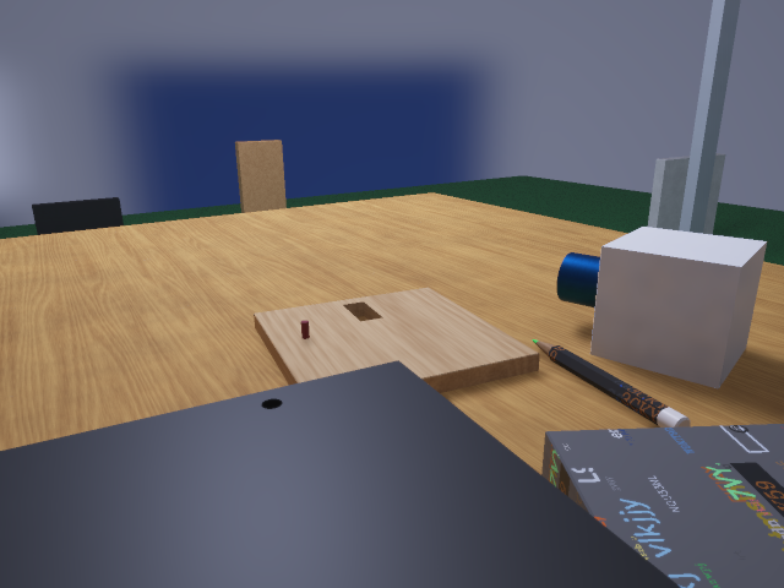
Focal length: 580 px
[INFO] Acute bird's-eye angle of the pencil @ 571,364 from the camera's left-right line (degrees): 67 degrees
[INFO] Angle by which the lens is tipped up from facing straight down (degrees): 72 degrees
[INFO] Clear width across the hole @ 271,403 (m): 0.007 m
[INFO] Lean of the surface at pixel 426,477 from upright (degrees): 90 degrees
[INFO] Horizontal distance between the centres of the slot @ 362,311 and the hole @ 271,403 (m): 0.211 m
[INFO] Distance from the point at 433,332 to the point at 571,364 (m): 0.089 m
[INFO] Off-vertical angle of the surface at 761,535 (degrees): 90 degrees
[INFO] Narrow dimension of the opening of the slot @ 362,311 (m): 0.017 m
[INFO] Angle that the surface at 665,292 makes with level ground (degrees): 90 degrees
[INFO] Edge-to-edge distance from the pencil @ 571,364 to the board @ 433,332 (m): 0.012 m
